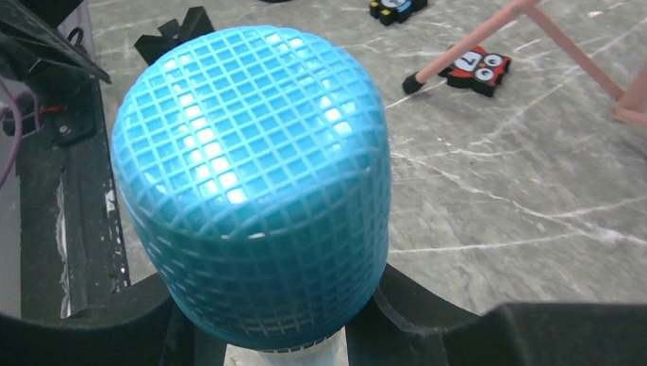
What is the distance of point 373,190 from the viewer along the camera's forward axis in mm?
67

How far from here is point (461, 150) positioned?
43.8cm

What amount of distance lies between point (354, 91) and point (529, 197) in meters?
0.384

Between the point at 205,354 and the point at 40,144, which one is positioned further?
the point at 40,144

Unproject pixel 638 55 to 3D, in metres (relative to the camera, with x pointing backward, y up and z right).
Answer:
(-0.468, 0.141, 0.347)

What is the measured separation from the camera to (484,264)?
1.227 ft

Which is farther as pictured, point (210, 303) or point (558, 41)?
point (558, 41)

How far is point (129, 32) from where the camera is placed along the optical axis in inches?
25.14

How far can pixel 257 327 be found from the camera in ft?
0.241

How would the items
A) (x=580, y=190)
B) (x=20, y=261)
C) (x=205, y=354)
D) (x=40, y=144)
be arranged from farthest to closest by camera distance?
(x=40, y=144) > (x=20, y=261) > (x=580, y=190) > (x=205, y=354)

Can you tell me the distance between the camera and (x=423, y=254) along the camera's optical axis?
387mm

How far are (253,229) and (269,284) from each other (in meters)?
0.011

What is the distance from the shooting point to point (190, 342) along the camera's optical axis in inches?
3.62

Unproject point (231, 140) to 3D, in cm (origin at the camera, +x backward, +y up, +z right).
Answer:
(-6.3, 0.7, -1.4)

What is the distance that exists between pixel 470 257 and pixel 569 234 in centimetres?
9.0

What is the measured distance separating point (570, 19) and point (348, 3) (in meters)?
0.282

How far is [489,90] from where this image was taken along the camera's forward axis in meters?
0.461

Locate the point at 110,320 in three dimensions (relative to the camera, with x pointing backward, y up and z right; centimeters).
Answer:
(-6.4, -2.2, -3.5)

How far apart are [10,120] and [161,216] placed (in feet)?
2.162

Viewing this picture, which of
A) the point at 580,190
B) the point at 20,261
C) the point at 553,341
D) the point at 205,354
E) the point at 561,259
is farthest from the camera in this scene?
the point at 20,261

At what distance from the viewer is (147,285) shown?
0.089m

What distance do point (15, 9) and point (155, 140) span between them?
0.873ft

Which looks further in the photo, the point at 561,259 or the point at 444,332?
the point at 561,259
